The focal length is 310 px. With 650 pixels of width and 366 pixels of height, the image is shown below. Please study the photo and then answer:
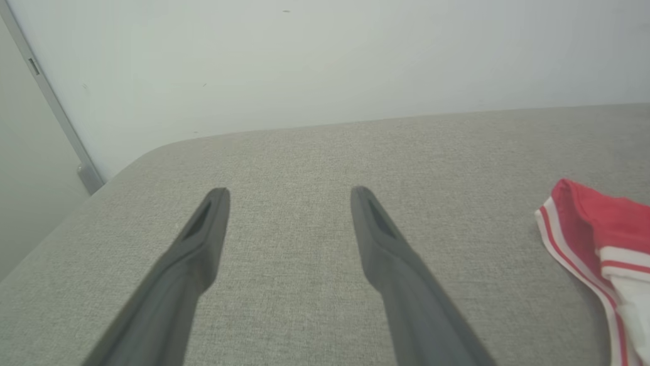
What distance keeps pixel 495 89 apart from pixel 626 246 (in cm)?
52.9

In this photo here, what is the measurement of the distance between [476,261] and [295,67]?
0.53 m

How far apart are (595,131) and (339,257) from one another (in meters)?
0.35

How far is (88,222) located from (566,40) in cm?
83.2

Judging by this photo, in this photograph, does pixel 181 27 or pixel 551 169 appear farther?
pixel 181 27

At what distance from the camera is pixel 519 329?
19.3 cm

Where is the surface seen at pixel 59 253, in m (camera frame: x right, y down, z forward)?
(-0.286, 0.077, 0.305)

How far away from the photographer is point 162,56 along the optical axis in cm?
63.3

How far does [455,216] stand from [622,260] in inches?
4.29

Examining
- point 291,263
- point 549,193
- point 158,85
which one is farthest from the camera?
point 158,85

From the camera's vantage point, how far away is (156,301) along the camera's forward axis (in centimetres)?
6.3

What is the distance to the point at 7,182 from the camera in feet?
1.93

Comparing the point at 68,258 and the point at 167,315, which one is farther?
the point at 68,258

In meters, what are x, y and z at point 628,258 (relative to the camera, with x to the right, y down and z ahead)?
(0.175, 0.044, 0.181)

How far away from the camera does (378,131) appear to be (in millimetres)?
446

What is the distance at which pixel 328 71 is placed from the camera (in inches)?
24.83

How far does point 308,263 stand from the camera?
24.7cm

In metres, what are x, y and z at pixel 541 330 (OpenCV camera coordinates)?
(0.131, 0.089, 0.191)

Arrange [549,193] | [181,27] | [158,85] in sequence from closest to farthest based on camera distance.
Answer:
1. [549,193]
2. [181,27]
3. [158,85]

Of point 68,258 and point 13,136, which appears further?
point 13,136

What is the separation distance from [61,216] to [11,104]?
0.934ft

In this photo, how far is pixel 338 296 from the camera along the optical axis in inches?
8.76

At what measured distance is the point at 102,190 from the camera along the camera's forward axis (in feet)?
1.38
